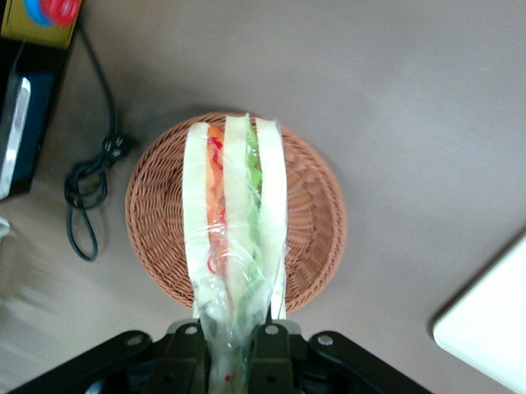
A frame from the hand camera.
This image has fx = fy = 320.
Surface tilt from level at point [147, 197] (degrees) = 58
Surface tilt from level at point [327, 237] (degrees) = 68
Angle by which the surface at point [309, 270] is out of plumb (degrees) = 28
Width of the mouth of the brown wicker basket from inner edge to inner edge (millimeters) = 267
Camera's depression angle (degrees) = 71
